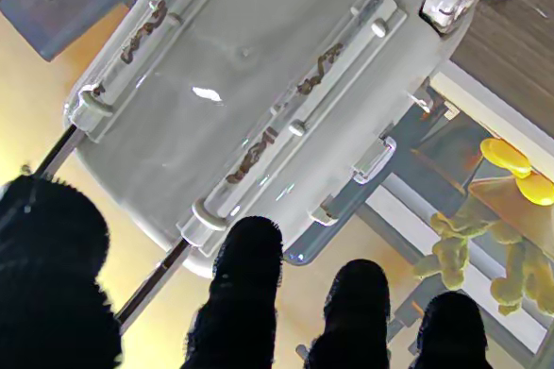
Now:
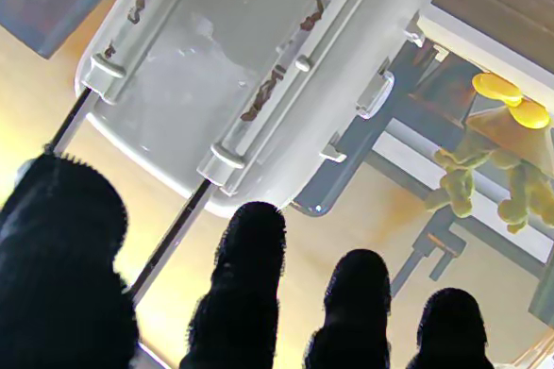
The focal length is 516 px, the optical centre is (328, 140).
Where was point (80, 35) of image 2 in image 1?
[85, 42]
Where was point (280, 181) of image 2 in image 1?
hidden
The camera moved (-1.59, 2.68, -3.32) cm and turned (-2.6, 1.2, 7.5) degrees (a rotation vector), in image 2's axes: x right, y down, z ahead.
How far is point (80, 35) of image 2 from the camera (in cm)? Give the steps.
Match in image 1: (85, 42)
Lens distortion: small
With the camera's turn undone = (85, 42) rotated by (2.6, -1.2, -7.5) degrees = (57, 50)
Disparity in x = 57 − 80 = -23 px
Pixels from centre = 57 − 328 = -271 px
Depth = (focal length × move right − pixels from centre × move ahead) / disparity = (516 × (-1.59) − (-271) × (-3.32)) / (-23) = (-820.44 − 899.72) / (-23) = -1720.16 / (-23) = 74.8 cm
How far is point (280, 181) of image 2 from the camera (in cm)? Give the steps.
Match in image 1: hidden, so can't triangulate
Estimated depth ≈ 37.1 cm
